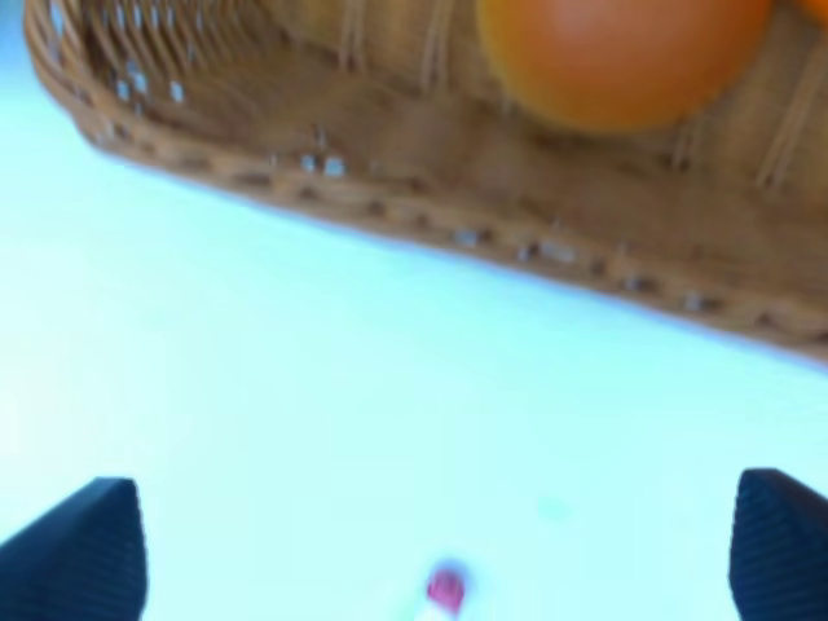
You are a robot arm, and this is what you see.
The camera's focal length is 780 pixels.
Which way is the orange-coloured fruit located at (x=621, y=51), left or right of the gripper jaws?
The answer is right.
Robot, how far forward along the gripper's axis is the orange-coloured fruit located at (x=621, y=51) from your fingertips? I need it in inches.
I'd say 4.2 inches.
